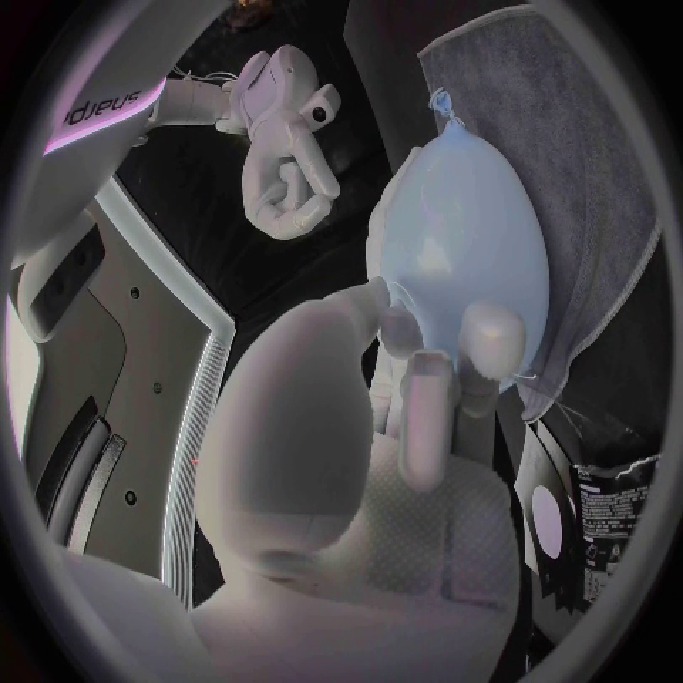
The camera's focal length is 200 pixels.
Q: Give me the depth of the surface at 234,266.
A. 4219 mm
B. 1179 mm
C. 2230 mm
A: B.
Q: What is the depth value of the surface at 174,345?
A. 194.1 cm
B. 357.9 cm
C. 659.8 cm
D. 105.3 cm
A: D.
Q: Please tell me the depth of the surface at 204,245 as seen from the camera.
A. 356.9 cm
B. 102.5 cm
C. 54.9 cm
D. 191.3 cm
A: B.
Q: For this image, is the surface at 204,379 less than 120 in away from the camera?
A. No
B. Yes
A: B.
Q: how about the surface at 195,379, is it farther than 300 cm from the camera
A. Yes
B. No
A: B.
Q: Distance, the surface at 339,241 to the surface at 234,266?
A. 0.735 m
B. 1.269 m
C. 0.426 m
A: A.
